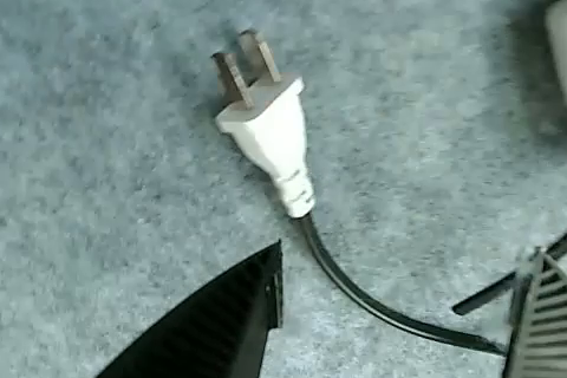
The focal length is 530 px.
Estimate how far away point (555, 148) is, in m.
0.152
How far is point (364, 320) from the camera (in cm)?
19.2
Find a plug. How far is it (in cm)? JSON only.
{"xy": [262, 115], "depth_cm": 12.9}
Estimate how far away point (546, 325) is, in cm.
9.5
